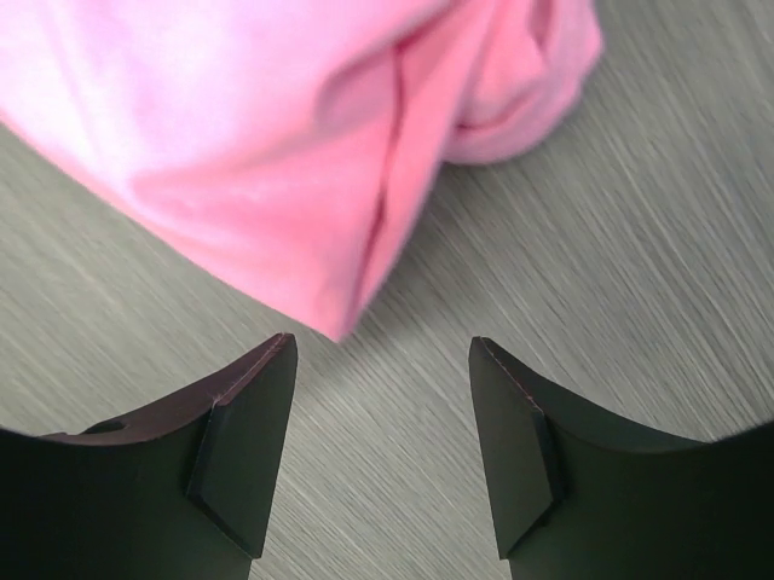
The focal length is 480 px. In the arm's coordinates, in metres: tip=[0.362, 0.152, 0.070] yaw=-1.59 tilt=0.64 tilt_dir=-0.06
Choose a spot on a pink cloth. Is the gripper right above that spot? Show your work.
Pink cloth: at (275, 135)
Spot straight below the gripper: (378, 301)
Error right in the image ~ -0.031 m
Error up in the image ~ 0.064 m
Image right, in the arm's axes = (cos(yaw), sin(yaw)) = (cos(-1.59), sin(-1.59)) = (-0.019, -1.000)
Image up, in the arm's axes = (-sin(yaw), cos(yaw)) = (1.000, -0.019)
Move = error right * image right + error up * image up = -0.031 * (-0.019, -1.000) + 0.064 * (1.000, -0.019) = (0.065, 0.030) m
Target = tip + move = (0.362, 0.152) + (0.065, 0.030) = (0.427, 0.182) m
Length of the move = sqrt(0.065**2 + 0.030**2) = 0.072 m
Lined up (within 0.02 m)? 0.072 >= 0.02, so no
